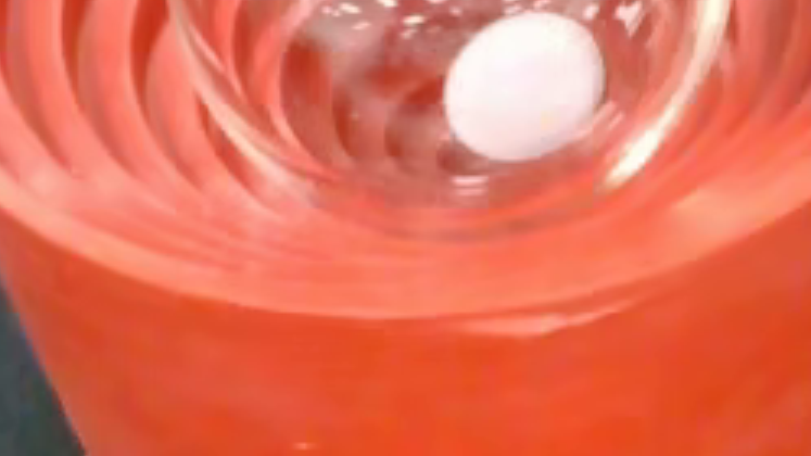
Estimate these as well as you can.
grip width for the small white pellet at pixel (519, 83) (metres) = 0.013
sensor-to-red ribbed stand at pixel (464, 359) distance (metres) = 0.144
